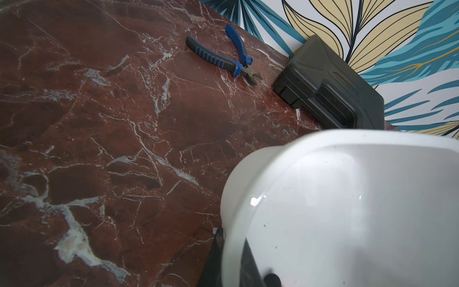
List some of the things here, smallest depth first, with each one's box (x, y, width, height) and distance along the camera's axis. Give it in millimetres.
1. black plastic tool case: [273, 35, 111, 94]; 293 mm
2. blue black pliers: [186, 24, 76, 61]; 307 mm

